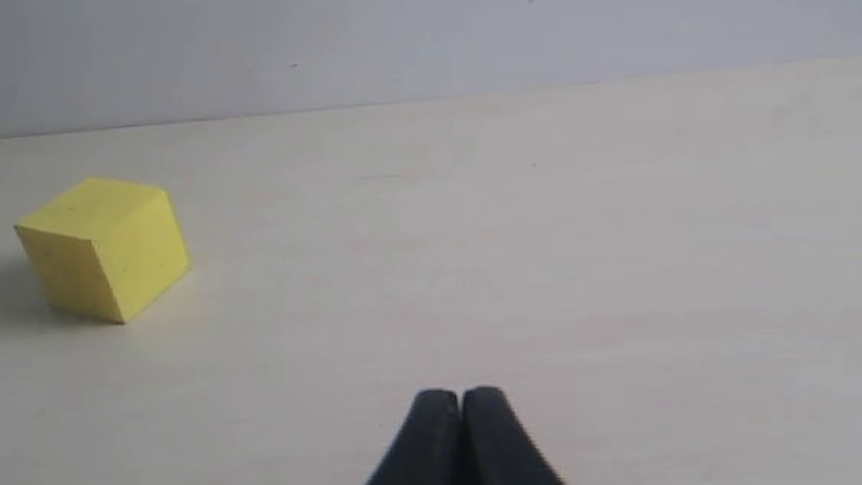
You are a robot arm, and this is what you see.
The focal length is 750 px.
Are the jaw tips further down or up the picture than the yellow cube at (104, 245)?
down
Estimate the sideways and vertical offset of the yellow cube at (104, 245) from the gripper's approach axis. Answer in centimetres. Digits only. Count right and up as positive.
[-19.0, -8.0]
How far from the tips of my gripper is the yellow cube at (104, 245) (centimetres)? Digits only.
36.0
